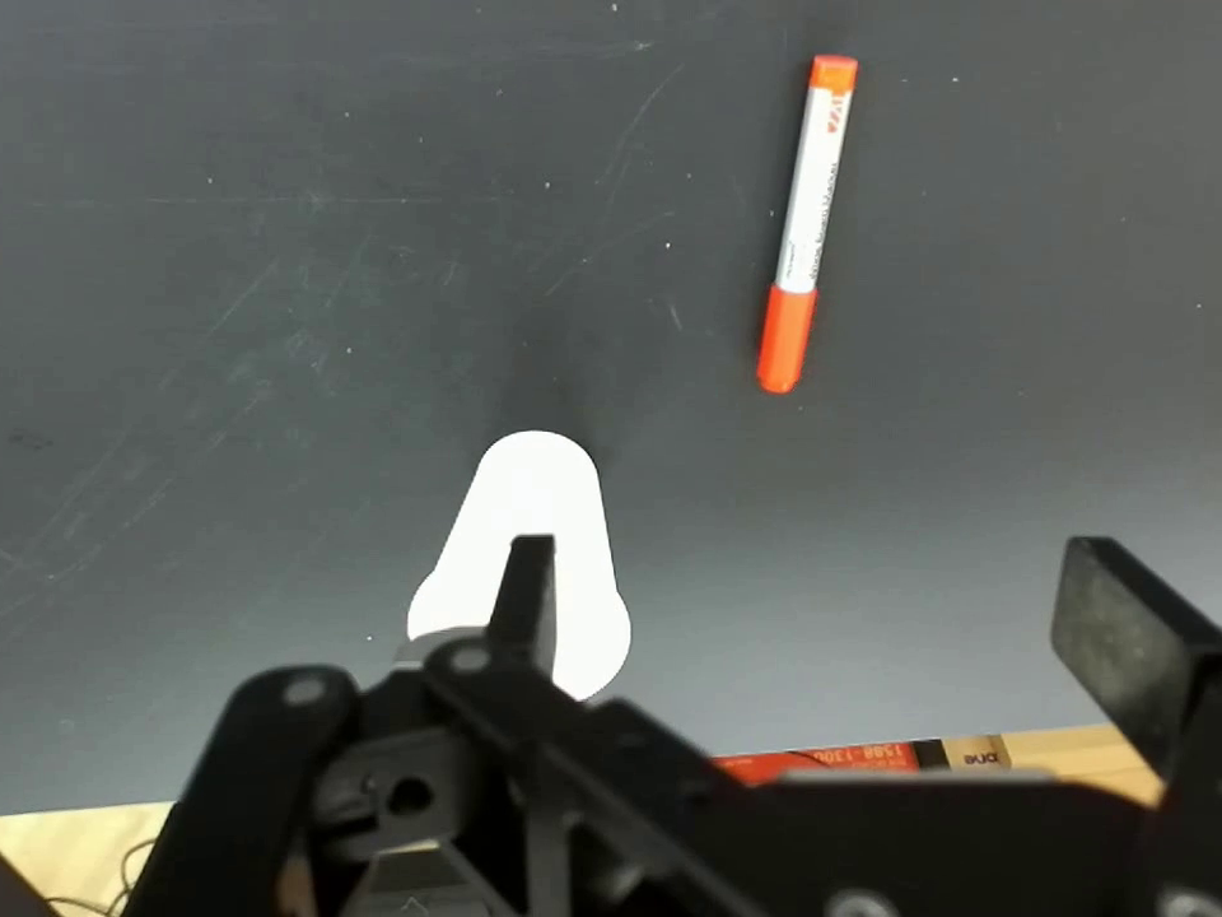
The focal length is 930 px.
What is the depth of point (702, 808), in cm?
8.3
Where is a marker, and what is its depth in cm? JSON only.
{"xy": [834, 68], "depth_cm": 34.6}
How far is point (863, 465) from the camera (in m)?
0.466
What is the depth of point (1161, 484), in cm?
47.6
